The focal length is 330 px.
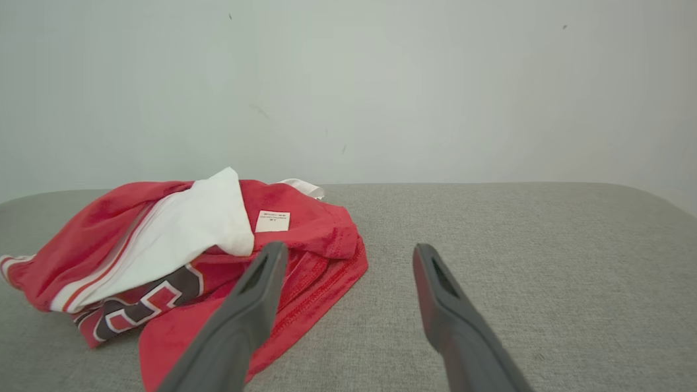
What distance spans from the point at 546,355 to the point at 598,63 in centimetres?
54.5

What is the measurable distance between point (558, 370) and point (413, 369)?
0.08 metres

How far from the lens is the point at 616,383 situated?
0.568ft

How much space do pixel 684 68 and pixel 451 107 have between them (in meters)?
0.38

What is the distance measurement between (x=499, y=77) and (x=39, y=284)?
625mm

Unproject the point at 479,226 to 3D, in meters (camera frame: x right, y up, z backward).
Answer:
(0.128, -0.029, -0.317)

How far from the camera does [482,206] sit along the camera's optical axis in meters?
0.36

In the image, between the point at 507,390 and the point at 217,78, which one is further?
the point at 217,78

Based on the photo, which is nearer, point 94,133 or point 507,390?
point 507,390

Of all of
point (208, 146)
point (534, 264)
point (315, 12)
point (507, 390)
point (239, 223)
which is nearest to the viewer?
point (507, 390)

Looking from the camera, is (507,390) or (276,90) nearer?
(507,390)

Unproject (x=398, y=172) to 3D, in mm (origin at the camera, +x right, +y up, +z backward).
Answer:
(98, 46, -644)

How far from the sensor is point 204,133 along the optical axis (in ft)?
2.14

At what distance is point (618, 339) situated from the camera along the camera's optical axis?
19.7cm

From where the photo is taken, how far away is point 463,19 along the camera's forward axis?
521 mm

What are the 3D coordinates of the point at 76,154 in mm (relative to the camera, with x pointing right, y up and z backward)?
(-597, 92, -708)

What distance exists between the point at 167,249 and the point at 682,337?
33.8 centimetres

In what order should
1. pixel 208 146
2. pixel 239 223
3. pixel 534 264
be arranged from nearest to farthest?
pixel 239 223, pixel 534 264, pixel 208 146

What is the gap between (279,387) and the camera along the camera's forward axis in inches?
7.13

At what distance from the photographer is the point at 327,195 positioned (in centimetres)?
41.0

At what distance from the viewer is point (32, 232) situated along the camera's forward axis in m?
0.38

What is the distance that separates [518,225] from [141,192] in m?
0.34

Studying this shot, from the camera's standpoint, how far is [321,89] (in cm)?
59.2
